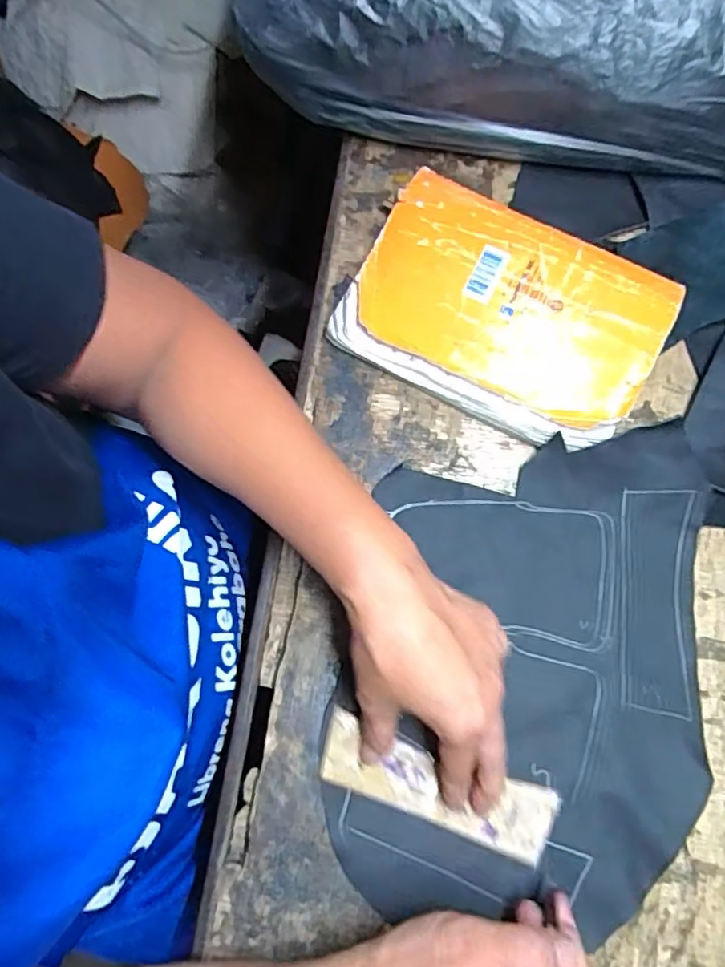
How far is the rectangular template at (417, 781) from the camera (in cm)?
34.1
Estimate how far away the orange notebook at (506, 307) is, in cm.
40.8
